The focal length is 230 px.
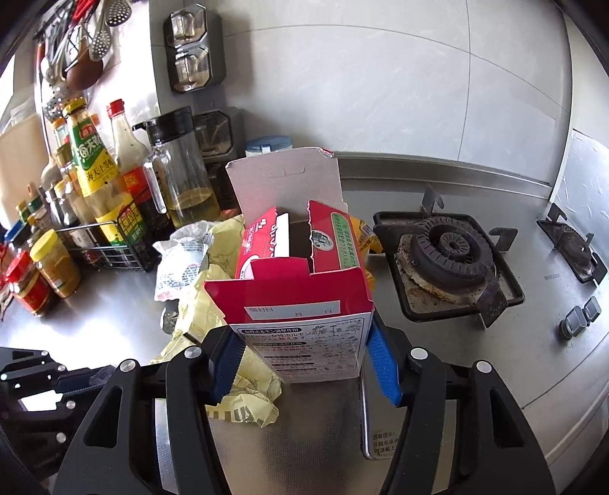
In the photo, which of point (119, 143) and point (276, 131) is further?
point (276, 131)

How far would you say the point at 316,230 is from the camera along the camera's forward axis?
0.310ft

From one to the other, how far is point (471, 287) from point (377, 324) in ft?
0.684

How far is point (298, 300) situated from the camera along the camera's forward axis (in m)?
0.078

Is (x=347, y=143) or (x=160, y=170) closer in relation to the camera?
(x=160, y=170)

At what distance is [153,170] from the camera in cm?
22.2

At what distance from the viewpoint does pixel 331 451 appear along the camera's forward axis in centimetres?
13.1

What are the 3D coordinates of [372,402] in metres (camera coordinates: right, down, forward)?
(0.054, 0.120, 0.152)

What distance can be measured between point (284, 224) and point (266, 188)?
2.2 cm

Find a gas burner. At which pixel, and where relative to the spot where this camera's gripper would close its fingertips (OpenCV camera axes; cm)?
(449, 255), offset (17.7, -3.1, 11.7)

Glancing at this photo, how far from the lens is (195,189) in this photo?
0.939 ft

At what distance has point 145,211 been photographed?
0.295 metres

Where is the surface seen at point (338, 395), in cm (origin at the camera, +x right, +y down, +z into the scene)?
(2.9, 12.2, 16.8)

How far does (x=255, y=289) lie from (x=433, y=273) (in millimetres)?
232

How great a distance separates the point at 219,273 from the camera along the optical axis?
20.3cm

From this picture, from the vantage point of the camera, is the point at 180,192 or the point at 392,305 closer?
the point at 392,305

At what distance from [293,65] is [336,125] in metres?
0.152

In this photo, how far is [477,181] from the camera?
1.464ft
